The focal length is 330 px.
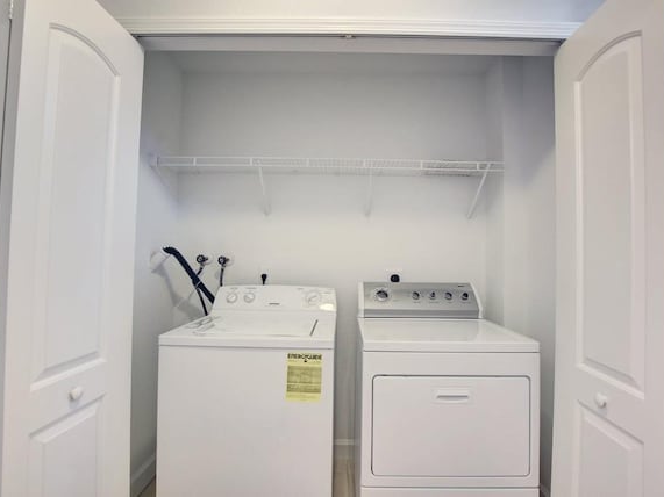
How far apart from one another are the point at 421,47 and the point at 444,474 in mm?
1745

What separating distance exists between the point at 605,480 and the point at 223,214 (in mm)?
2213

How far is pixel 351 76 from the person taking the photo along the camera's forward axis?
2.28 m

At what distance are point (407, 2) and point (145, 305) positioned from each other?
1.92m

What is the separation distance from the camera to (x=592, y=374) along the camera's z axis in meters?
1.07

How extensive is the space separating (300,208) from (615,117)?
1656mm

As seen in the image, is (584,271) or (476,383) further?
(476,383)

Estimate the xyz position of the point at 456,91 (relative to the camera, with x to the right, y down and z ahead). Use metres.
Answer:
(0.84, -1.07, 2.25)

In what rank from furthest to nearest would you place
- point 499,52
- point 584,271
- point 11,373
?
point 499,52
point 584,271
point 11,373

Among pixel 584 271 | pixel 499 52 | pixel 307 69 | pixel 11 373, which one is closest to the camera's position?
pixel 11 373

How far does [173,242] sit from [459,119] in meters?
2.08

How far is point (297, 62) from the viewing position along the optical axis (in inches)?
83.9

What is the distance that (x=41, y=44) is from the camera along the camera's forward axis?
2.94 ft

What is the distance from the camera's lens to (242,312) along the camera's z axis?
1911mm

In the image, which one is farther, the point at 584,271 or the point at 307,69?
the point at 307,69

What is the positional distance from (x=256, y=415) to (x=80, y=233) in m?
0.96

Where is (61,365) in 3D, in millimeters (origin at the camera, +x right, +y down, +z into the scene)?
(-792, 342, 989)

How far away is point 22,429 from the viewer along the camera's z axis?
87 centimetres

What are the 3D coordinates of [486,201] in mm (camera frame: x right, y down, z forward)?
(1032, -314, 2212)

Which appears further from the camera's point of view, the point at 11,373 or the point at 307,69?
the point at 307,69

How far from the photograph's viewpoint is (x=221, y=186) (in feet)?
7.44

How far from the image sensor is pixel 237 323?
5.67 feet

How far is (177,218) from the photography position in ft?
7.37
